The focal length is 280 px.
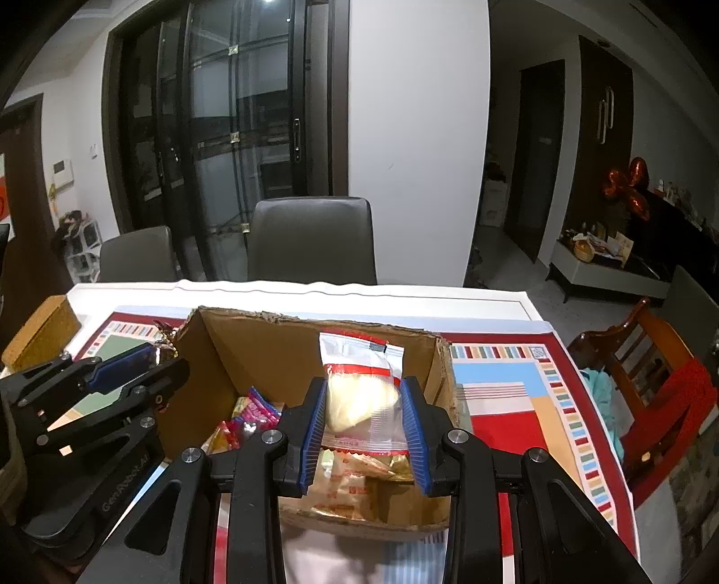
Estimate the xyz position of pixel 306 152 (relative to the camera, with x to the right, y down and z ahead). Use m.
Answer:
(-0.268, -0.738, 1.132)

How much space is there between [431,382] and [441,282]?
1231 mm

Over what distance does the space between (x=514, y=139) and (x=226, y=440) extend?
3590 millimetres

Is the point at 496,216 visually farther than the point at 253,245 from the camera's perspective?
Yes

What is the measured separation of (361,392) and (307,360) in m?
0.149

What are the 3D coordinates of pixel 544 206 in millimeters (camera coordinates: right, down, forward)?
(1739, -990, 2129)

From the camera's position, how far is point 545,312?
1710mm

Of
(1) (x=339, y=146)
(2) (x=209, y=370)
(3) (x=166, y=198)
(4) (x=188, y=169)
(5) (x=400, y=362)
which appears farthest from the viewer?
(3) (x=166, y=198)

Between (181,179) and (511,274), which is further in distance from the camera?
(511,274)

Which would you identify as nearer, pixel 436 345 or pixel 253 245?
pixel 436 345

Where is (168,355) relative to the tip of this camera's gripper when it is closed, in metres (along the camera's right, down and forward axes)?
(-0.122, -0.008, 0.010)

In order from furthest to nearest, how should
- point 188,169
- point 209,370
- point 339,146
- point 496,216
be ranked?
point 496,216 > point 188,169 > point 339,146 > point 209,370

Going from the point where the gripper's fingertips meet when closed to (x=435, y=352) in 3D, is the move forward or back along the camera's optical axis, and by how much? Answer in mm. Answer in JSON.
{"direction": "forward", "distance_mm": 89}

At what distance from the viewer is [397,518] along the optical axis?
0.211 m

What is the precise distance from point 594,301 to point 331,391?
2.691m

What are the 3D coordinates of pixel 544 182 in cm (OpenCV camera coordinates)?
(175.0, -123.1, 206.6)

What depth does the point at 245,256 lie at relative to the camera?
153.1 cm

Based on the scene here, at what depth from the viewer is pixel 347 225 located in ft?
2.507

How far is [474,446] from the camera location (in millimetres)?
69

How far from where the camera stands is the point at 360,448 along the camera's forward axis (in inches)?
4.22

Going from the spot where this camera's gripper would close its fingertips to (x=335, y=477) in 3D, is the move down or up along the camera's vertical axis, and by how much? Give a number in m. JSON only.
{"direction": "down", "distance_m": 0.112}

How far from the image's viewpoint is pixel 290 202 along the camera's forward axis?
76.6 cm

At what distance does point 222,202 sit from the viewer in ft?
4.313

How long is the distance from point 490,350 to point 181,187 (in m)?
1.735

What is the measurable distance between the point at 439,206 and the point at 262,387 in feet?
3.691

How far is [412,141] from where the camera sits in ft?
3.262

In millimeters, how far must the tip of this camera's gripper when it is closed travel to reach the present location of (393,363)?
17
